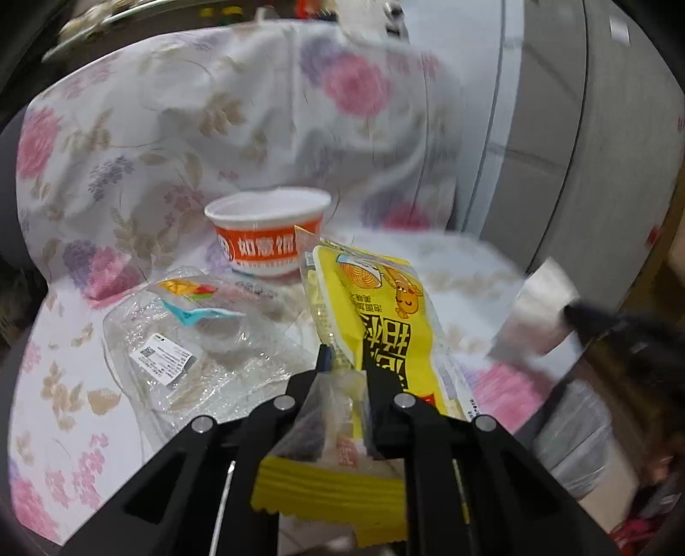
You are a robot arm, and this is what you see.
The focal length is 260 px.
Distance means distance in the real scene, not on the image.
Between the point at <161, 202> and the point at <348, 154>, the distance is 0.266 meters.
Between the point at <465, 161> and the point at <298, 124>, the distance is 0.433 meters.
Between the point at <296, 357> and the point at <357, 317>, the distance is 0.107 meters.
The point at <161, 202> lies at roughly 0.262 meters from the camera.
